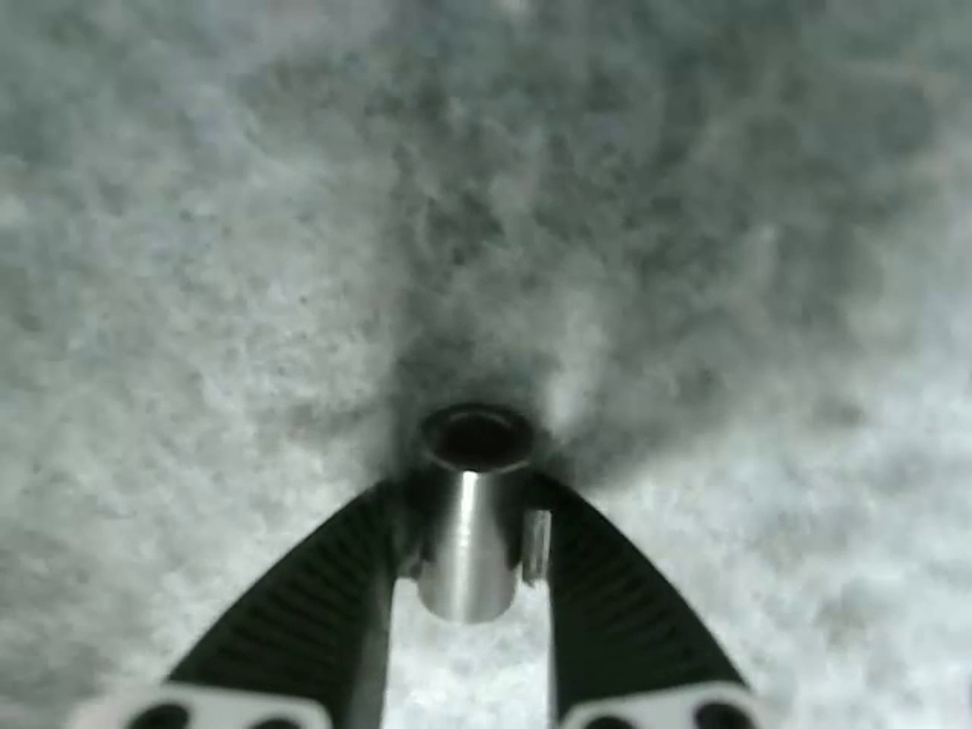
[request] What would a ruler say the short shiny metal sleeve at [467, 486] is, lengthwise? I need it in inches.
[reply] 1.5 in.
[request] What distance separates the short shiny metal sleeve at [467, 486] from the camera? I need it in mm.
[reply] 106 mm.
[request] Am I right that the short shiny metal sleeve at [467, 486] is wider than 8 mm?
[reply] Yes.
